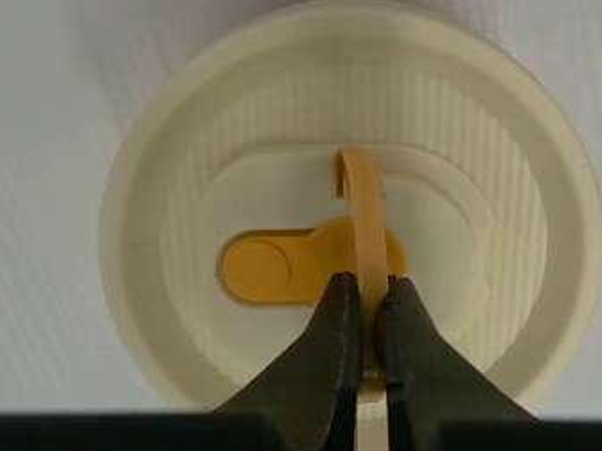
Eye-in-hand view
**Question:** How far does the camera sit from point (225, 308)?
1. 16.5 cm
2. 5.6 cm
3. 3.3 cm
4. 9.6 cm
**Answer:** 1

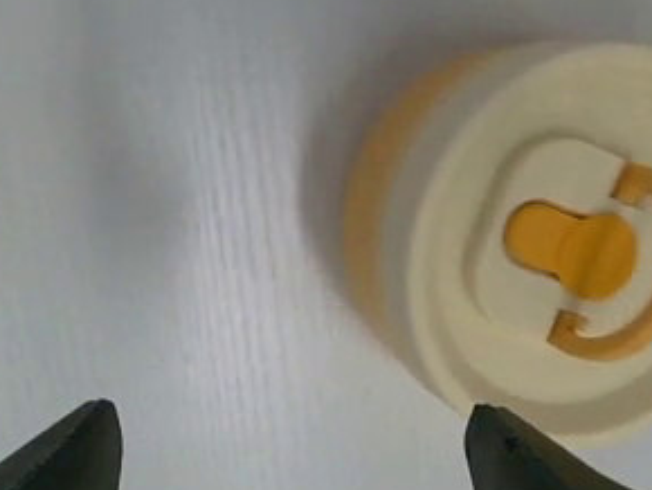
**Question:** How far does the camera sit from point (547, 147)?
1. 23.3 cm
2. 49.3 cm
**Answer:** 1

